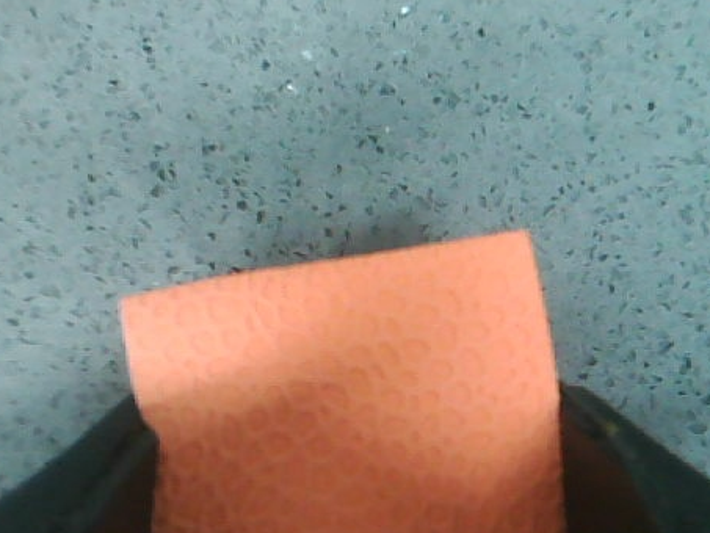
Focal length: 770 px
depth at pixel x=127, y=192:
185 millimetres
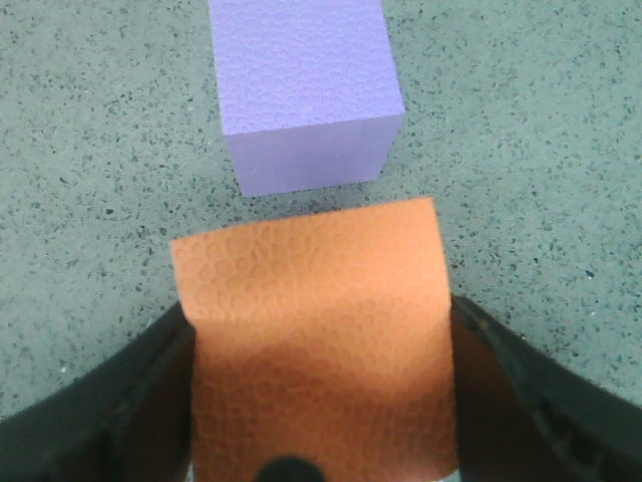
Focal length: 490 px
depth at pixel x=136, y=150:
217 millimetres
